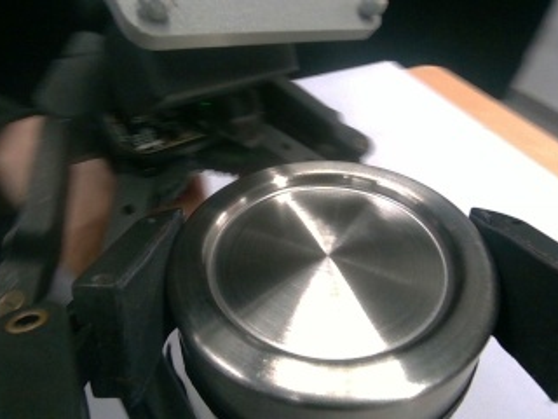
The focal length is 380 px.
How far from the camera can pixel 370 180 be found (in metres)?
0.093

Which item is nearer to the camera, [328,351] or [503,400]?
[328,351]

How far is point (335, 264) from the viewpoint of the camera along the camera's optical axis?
0.252 feet

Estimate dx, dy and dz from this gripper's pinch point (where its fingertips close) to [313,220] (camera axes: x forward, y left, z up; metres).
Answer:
(-0.027, 0.005, 0.006)

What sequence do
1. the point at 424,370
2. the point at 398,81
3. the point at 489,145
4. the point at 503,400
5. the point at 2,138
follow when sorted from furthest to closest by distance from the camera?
the point at 398,81 > the point at 489,145 > the point at 503,400 > the point at 2,138 > the point at 424,370

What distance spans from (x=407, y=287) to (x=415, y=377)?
1.8 centimetres

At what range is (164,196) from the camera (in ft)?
0.388

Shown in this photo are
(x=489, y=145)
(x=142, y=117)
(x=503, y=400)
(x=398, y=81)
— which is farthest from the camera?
(x=398, y=81)

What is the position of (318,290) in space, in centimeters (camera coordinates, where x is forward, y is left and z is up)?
(7.3, -0.8, -1.6)

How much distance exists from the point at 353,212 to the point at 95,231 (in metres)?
0.085

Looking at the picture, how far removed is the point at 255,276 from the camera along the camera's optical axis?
76 mm

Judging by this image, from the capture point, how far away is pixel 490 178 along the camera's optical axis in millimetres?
405

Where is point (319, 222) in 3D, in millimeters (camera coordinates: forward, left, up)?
(85, -9, -3)

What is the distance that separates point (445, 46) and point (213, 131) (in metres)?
1.526

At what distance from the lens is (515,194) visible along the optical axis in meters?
0.388

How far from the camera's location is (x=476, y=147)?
0.445 m

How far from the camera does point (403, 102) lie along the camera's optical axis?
0.510m

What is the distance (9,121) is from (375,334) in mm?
201

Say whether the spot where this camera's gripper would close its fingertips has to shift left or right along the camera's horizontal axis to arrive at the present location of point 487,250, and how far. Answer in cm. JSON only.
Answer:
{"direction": "right", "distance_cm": 3.2}

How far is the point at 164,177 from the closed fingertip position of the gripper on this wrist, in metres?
0.051

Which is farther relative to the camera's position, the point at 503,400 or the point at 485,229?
the point at 503,400

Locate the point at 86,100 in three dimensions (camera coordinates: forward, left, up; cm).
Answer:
(10.6, 5.3, 3.0)

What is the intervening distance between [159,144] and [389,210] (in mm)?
67

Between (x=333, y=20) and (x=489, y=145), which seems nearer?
(x=333, y=20)

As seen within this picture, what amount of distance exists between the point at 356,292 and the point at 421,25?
1460mm

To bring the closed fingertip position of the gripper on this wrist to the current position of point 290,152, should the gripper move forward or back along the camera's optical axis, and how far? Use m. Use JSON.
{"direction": "forward", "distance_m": 0.024}

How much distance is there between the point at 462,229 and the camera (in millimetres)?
82
